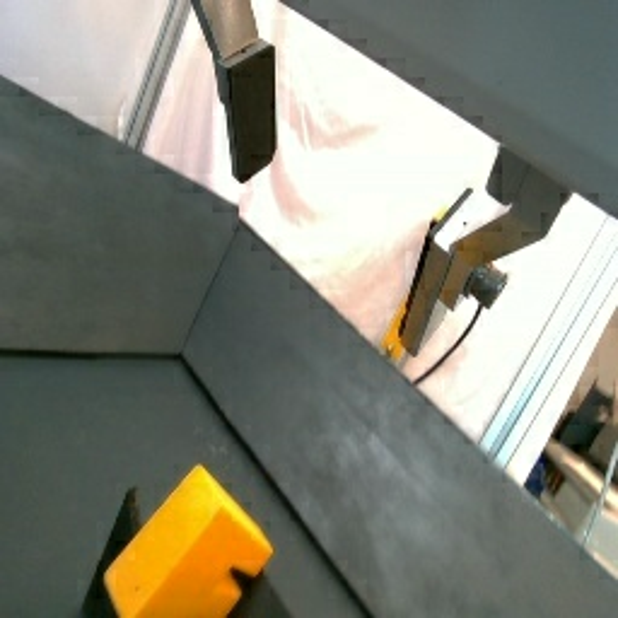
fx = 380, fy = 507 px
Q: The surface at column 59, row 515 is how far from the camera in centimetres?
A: It's about 27.7 centimeters away.
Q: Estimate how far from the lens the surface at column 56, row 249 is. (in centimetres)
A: Maybe 39.8 centimeters.
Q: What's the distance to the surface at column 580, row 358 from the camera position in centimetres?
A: Estimated at 48.0 centimeters.
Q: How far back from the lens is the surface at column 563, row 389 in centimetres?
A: Roughly 48.9 centimeters.
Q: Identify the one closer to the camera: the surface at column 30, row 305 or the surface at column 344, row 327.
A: the surface at column 30, row 305
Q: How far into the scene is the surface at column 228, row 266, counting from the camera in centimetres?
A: The camera is 60.9 centimeters from the surface at column 228, row 266.
